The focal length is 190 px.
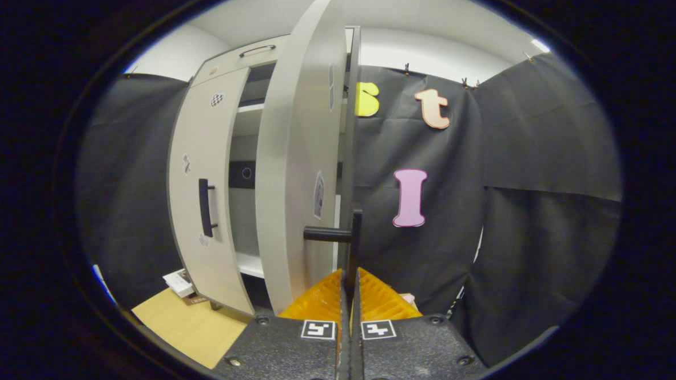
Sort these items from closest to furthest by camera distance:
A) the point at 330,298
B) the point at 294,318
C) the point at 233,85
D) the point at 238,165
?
the point at 294,318, the point at 330,298, the point at 233,85, the point at 238,165

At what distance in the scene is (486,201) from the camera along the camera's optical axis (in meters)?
0.732

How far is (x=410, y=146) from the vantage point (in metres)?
0.811

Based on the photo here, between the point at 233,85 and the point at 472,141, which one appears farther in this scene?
the point at 472,141

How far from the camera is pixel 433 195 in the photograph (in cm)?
80.6

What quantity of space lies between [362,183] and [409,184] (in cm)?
22.4

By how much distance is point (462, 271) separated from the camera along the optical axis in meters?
0.781

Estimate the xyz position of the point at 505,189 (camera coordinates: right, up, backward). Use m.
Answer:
(0.800, 0.020, -0.606)

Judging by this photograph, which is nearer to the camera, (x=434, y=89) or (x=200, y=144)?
(x=200, y=144)

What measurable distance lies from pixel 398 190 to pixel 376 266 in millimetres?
440

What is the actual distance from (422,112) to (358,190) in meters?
0.580

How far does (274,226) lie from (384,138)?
833mm

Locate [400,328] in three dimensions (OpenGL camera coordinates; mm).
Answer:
(24, -63, -50)

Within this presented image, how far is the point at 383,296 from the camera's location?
8.6 cm

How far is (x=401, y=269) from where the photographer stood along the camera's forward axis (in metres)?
0.825

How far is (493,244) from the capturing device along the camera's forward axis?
0.642 meters

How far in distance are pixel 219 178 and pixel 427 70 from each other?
50.16 inches

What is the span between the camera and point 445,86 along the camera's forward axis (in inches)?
31.59

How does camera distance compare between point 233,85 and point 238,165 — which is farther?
point 238,165

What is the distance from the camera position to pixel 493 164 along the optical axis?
686 millimetres

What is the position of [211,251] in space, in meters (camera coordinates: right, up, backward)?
(-0.338, -0.178, -0.375)

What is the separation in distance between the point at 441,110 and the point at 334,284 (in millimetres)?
1065

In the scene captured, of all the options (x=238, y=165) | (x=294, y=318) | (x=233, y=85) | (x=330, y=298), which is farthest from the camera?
(x=238, y=165)
